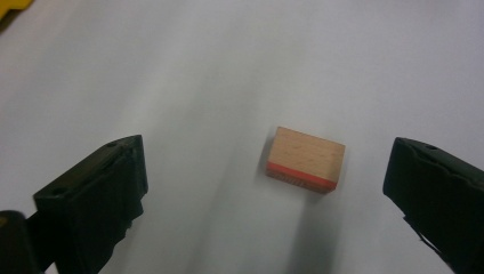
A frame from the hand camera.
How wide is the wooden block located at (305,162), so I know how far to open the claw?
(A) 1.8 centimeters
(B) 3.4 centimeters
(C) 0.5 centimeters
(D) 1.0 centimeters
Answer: (B)
